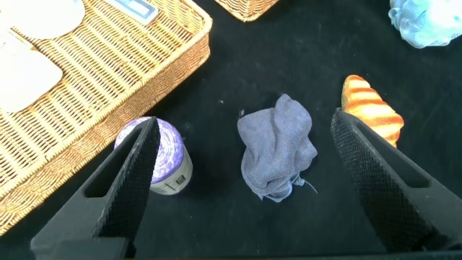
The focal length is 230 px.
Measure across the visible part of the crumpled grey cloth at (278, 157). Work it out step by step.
Real size ≈ 11.8 cm
Endpoints: (270, 108), (285, 197)
Size in the image = √((285 − 270)² + (197 − 108)²) = 90 px
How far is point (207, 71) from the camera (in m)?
0.368
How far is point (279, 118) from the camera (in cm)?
29.2
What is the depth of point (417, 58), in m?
0.415
